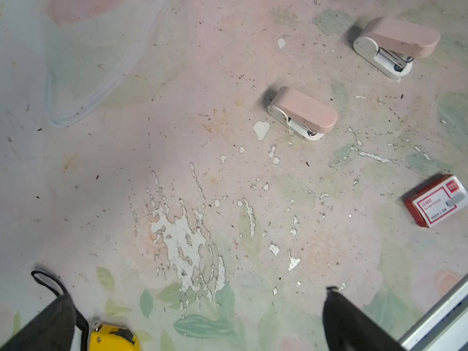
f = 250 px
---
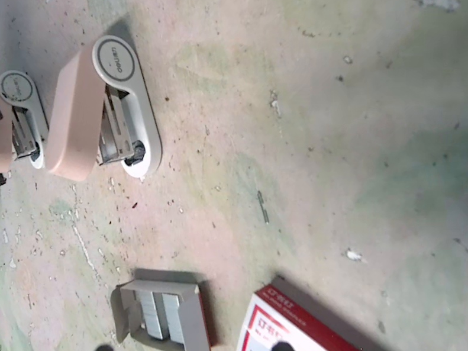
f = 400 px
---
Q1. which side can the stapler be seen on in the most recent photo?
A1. left

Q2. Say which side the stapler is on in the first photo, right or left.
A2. right

